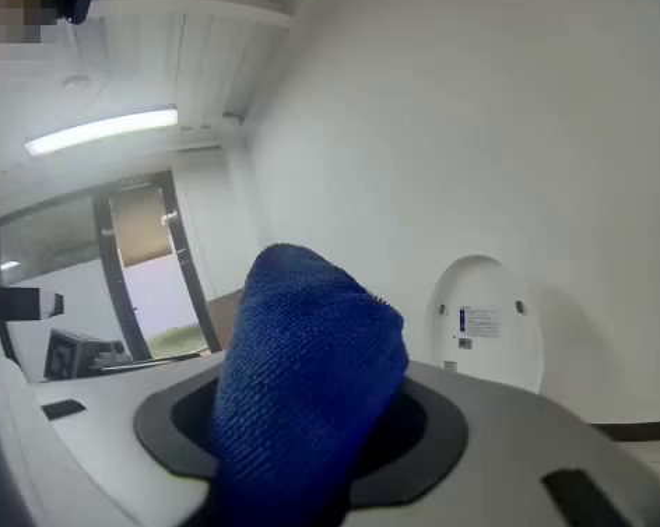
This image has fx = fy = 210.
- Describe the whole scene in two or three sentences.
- A blue textured cloth stands up in front of the camera, over a dark opening in a pale grey surface. Behind it is a plain white wall with a white oval-topped object bearing a label leaning against it. To the left are a dark-framed glass door and a lit ceiling light.
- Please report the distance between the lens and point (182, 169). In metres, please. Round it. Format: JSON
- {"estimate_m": 1.8}
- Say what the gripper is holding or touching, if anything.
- A blue textured cloth.
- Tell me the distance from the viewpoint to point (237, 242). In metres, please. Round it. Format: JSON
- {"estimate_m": 2.1}
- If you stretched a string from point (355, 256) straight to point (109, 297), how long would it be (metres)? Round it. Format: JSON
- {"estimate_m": 2.5}
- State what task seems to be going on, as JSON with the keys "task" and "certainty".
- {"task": "handling a blue cloth, possibly for wiping or cleaning", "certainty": "low"}
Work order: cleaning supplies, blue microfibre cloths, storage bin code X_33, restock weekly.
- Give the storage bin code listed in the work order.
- The storage bin code is X_33.
